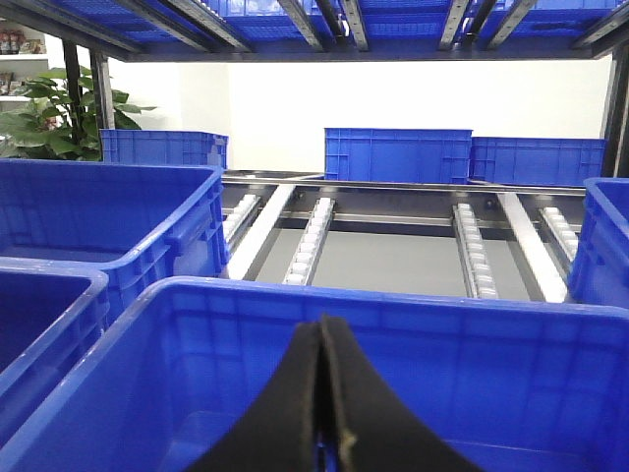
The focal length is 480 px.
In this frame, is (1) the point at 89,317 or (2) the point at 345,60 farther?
(2) the point at 345,60

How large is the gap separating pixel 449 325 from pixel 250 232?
1.637 feet

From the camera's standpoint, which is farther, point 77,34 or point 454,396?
point 77,34

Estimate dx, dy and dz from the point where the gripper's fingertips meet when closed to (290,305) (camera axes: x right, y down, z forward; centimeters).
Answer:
(-2.5, 3.9, 31.0)

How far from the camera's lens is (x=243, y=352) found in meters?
0.46

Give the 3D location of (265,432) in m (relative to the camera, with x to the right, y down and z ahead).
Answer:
(-0.008, 0.030, 0.071)

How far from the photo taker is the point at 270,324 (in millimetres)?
441

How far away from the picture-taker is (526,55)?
1.66m

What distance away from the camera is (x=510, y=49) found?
1.66 m

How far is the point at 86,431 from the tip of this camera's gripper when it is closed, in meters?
0.29

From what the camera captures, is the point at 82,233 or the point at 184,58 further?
the point at 184,58

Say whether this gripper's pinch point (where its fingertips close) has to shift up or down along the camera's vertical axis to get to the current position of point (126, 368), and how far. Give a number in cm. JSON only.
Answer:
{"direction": "down", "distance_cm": 8.1}

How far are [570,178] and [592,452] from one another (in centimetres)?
124.4

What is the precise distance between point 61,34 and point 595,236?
1.56 meters

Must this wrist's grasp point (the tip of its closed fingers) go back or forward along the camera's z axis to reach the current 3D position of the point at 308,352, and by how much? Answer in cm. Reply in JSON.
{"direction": "back", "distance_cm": 2.1}

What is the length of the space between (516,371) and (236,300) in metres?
0.25

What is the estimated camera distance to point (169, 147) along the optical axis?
172.6cm

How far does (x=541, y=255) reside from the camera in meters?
0.76

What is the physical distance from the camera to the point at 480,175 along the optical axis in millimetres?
1565

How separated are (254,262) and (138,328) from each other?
0.38 meters

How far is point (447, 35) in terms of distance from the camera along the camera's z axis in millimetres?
1542

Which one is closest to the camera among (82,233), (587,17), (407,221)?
(82,233)

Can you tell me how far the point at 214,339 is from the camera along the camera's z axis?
1.508ft

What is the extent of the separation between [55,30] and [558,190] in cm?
145.5

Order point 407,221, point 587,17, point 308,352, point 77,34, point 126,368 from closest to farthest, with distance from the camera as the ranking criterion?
point 308,352
point 126,368
point 407,221
point 587,17
point 77,34

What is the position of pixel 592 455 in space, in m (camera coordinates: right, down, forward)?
(0.242, 0.203, 0.428)

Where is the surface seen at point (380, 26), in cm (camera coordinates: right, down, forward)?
(19.9, -63.5, 154.0)
